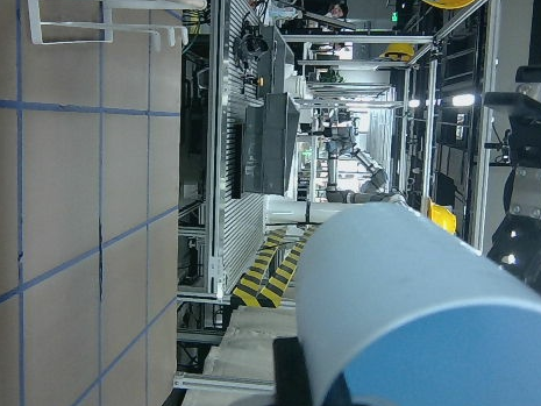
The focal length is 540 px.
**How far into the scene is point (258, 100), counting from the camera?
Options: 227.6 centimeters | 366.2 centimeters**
227.6 centimeters

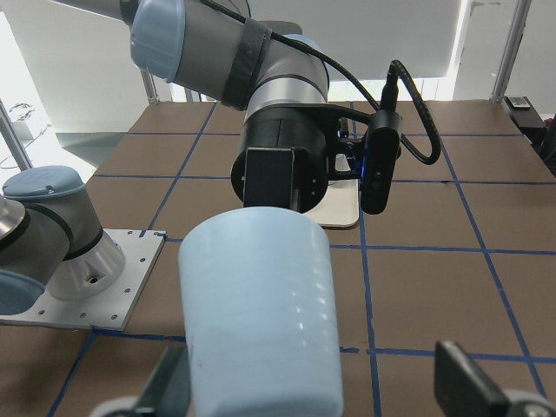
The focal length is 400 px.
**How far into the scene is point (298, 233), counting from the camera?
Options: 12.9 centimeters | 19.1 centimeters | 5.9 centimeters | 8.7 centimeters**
19.1 centimeters

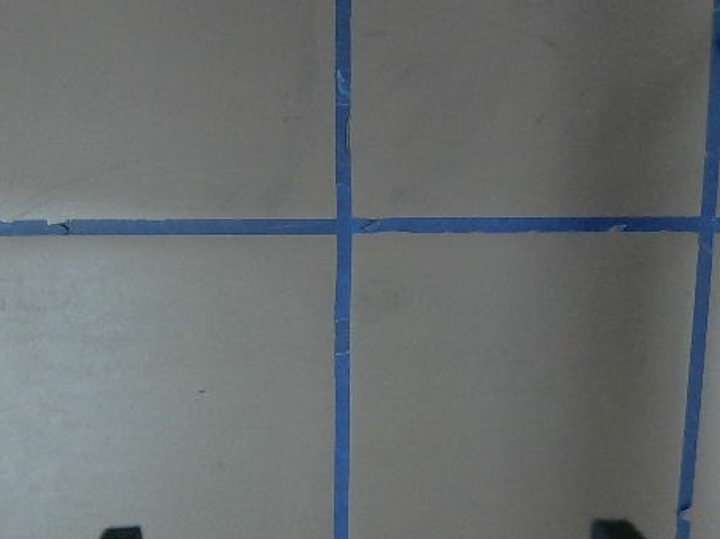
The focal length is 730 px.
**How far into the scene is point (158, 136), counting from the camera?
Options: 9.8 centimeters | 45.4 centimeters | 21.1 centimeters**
45.4 centimeters

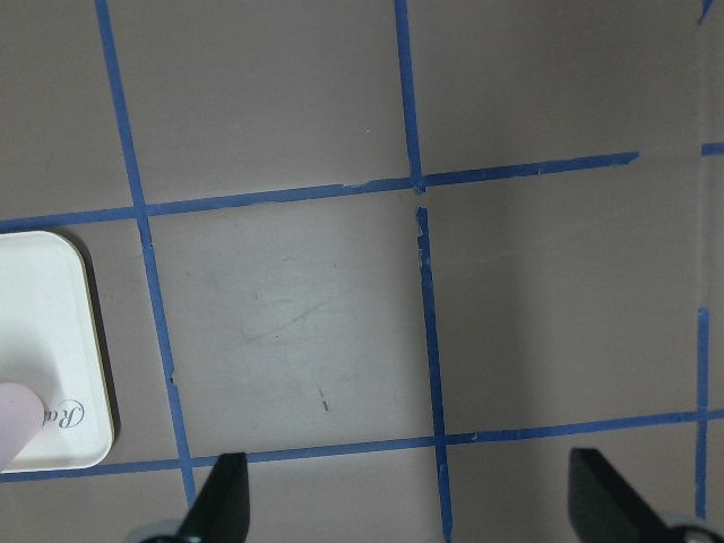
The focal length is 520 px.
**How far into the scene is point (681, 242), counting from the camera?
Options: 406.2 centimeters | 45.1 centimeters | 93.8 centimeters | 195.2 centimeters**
45.1 centimeters

